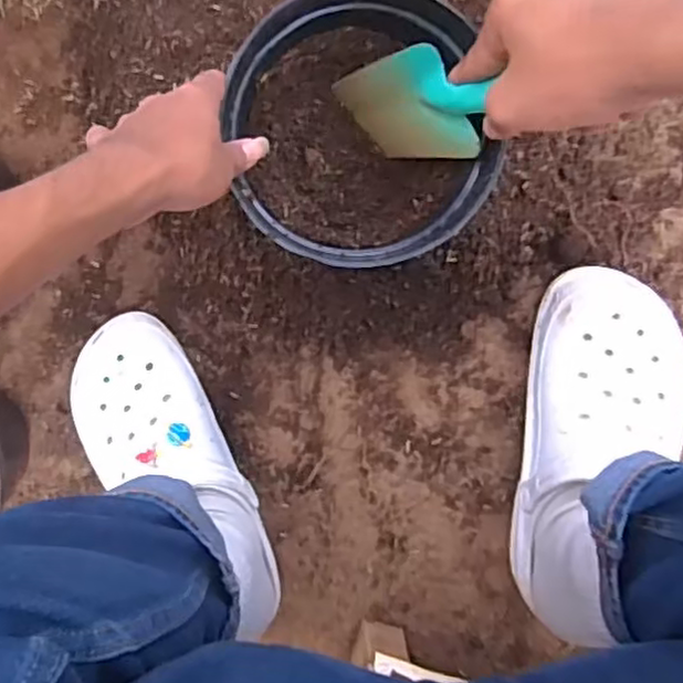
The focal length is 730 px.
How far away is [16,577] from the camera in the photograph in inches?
10.20

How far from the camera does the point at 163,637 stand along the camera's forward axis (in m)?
0.322

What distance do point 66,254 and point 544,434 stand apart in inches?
15.94

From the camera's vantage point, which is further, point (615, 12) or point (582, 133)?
point (582, 133)

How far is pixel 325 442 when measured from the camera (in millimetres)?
638

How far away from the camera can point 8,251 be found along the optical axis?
261 mm

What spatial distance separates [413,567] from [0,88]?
1.794 feet

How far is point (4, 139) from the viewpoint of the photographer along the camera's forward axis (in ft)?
1.959

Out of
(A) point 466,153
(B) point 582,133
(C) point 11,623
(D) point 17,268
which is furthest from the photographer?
(B) point 582,133

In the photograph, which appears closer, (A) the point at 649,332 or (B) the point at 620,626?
(B) the point at 620,626

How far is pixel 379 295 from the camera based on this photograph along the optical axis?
581mm

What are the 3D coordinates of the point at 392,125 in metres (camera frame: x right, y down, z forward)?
(0.033, -0.153, 0.512)

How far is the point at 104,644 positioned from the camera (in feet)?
0.863

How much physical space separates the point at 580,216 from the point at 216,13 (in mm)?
326

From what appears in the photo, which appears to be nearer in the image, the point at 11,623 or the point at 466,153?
the point at 11,623

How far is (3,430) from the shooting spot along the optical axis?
0.622m

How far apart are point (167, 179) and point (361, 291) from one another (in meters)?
0.265

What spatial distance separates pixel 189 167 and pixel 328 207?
168 millimetres

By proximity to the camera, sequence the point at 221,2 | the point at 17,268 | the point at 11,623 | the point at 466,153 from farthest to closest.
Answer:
the point at 221,2, the point at 466,153, the point at 17,268, the point at 11,623

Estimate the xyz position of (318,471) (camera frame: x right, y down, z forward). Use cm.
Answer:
(-2.4, 10.7, 64.0)

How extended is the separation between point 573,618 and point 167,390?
1.094 ft

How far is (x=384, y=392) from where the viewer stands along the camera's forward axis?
0.637 metres

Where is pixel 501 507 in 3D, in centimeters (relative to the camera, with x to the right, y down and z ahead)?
(12.4, 13.2, 65.0)
